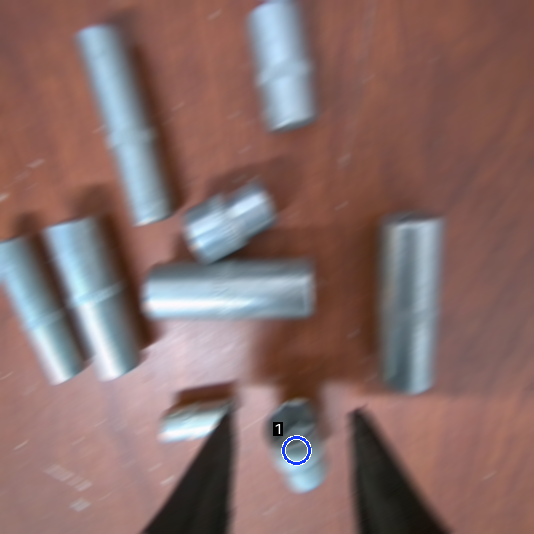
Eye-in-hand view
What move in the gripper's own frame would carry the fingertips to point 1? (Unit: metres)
Left: 0.001 metres / down: 0.002 metres / back: 0.004 metres.
